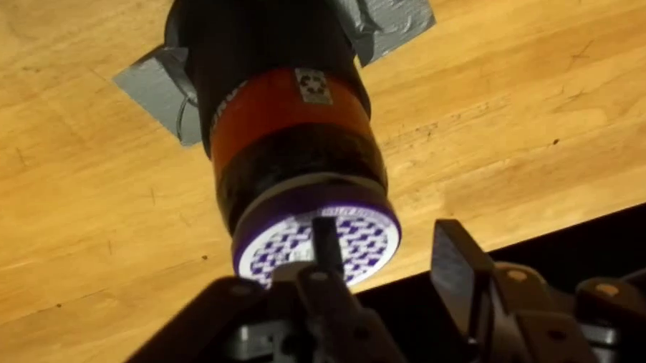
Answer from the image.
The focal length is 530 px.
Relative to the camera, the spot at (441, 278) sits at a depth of 0.161 meters.
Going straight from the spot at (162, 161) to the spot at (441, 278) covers 0.227 meters.
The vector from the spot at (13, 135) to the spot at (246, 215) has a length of 0.187 meters.
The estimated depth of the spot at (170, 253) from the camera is 0.416 meters.
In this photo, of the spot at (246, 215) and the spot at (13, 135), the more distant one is the spot at (13, 135).
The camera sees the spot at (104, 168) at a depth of 0.327 meters.
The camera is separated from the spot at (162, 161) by 0.335 meters.
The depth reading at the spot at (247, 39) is 0.224 meters.
